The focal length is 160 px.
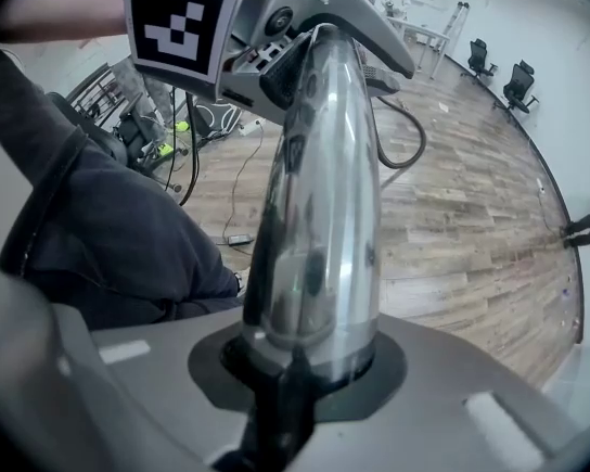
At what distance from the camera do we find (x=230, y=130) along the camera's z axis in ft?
3.746

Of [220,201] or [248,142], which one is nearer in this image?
[220,201]

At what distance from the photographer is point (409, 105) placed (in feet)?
3.878

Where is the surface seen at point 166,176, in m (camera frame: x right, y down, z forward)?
(-1.047, -0.460, 1.099)

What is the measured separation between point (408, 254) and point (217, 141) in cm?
157.6

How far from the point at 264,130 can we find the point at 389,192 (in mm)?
1037

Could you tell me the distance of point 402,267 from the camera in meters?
0.778

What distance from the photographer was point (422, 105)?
118.1 centimetres

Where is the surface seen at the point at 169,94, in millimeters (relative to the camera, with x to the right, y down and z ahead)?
(-1165, -1246, 981)

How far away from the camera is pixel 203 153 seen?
3.733 feet

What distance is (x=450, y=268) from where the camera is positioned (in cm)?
73.7

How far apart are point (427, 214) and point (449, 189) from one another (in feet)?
1.119

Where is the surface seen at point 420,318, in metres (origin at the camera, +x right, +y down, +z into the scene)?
(0.642, 0.443, 0.692)

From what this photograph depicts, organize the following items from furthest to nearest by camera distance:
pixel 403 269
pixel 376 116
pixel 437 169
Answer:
pixel 376 116 > pixel 437 169 > pixel 403 269

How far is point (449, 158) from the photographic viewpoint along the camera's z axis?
95.2 cm

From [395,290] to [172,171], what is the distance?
173.9 cm

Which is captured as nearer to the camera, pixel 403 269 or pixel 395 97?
pixel 403 269

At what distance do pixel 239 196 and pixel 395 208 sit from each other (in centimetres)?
95.2

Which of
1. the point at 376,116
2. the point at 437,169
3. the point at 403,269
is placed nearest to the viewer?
the point at 403,269

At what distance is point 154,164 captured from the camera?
3.343 feet

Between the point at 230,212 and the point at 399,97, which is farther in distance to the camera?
the point at 399,97

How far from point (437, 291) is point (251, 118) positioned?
1.817 metres

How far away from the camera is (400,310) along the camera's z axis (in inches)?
28.26
